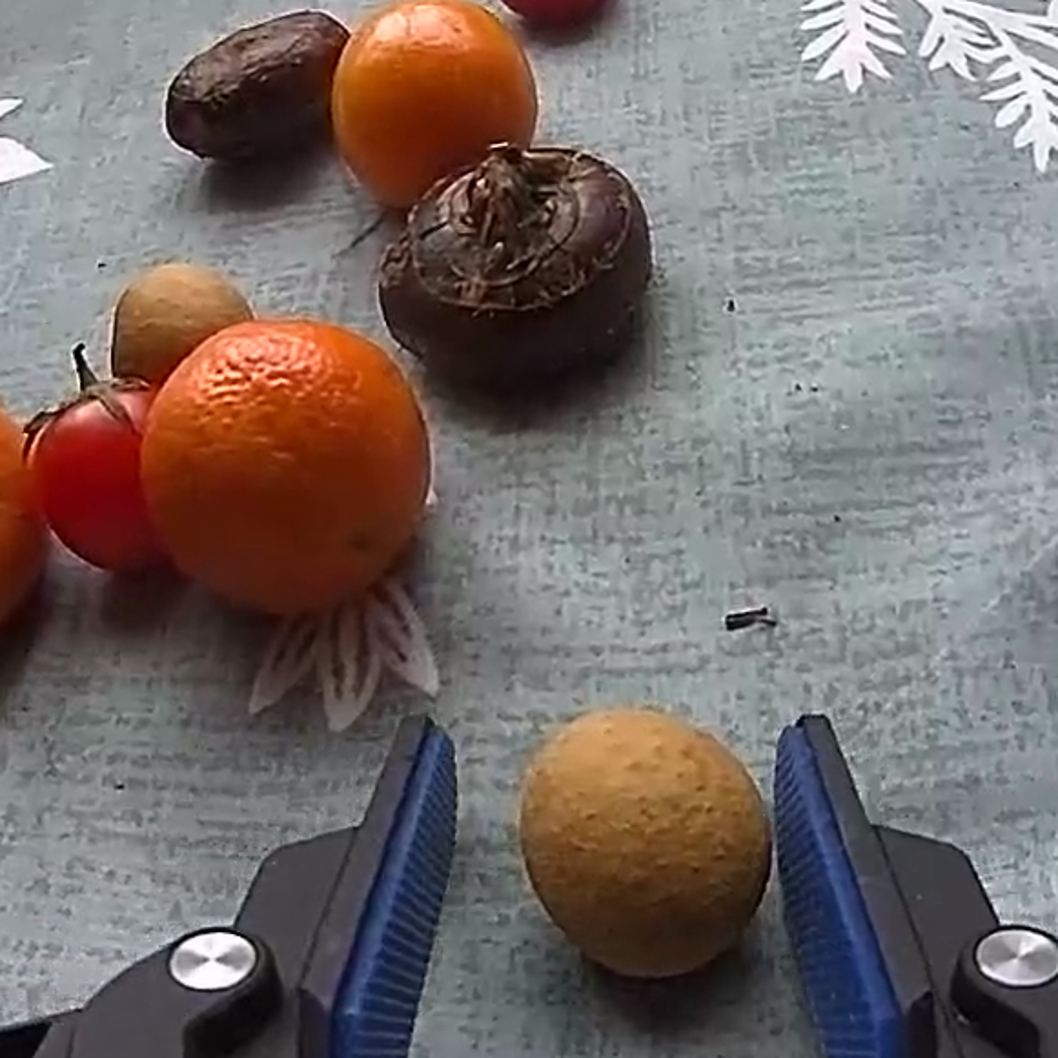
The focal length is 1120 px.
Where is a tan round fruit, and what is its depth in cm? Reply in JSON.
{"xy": [647, 845], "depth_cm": 10.4}
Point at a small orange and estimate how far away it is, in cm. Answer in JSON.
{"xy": [432, 99], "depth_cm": 18.3}
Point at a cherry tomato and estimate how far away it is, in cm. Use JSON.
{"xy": [95, 481], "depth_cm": 14.7}
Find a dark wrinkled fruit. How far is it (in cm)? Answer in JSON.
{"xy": [255, 84], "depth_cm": 20.6}
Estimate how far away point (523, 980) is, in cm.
11.7
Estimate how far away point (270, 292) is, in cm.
19.7
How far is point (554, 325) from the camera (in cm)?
16.0
